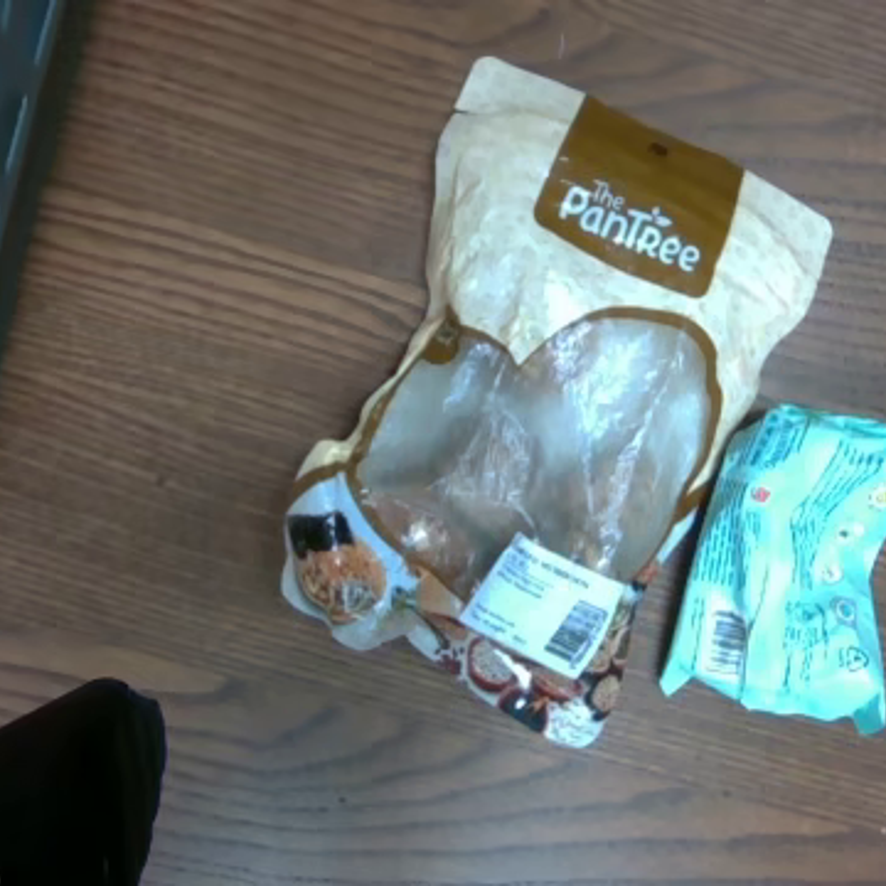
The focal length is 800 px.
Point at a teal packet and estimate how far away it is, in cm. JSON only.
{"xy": [828, 476], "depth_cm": 28.5}
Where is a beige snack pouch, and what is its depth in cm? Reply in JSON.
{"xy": [488, 518], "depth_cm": 27.4}
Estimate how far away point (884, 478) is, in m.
0.286
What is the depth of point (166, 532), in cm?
29.9
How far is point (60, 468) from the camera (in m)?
0.296
